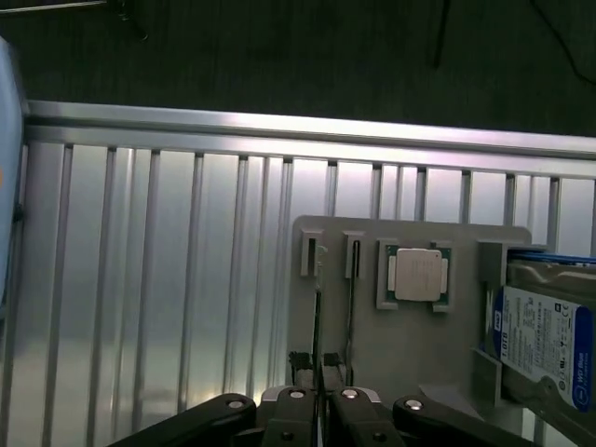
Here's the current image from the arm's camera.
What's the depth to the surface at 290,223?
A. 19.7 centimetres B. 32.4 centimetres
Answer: B
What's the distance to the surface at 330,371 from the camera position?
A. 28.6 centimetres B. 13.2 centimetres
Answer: B
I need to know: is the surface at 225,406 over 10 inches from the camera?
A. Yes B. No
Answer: B
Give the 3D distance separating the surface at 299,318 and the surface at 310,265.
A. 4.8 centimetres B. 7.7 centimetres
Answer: A
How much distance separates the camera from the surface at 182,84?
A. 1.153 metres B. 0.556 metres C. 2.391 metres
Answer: A
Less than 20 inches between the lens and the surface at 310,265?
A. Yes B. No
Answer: A
